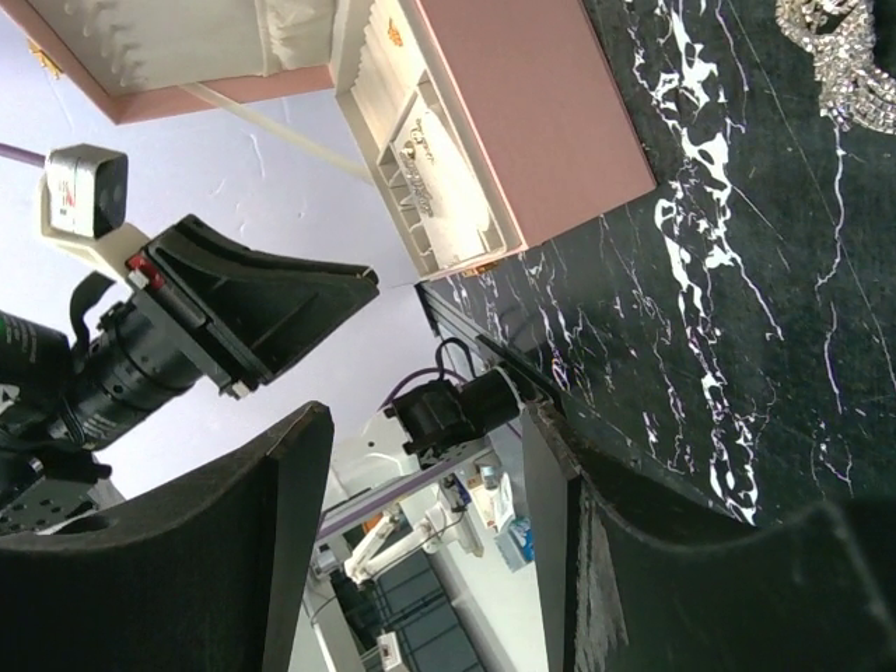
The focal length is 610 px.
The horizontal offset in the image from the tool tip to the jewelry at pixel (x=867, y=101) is 138 mm right.
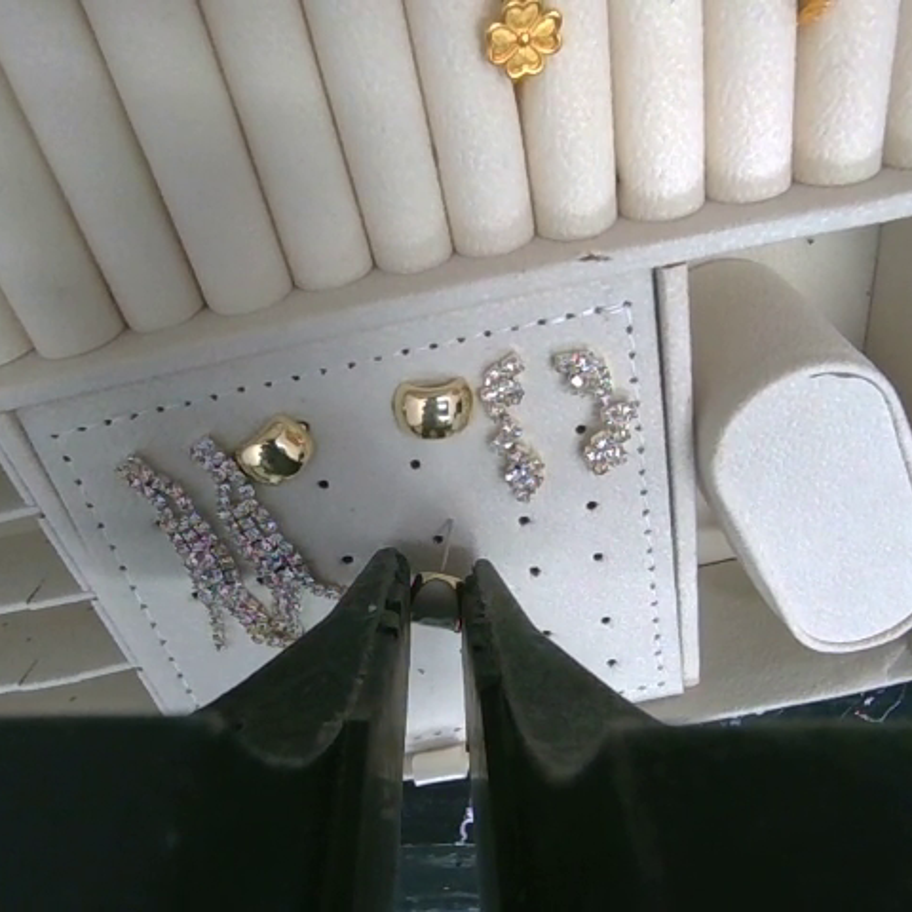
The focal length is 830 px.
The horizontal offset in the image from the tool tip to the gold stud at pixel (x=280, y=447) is 25 mm left.
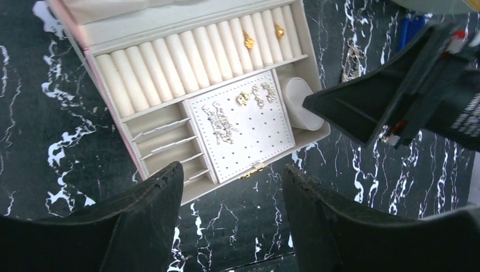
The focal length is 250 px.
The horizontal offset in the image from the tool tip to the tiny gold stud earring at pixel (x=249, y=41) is 17 mm right.
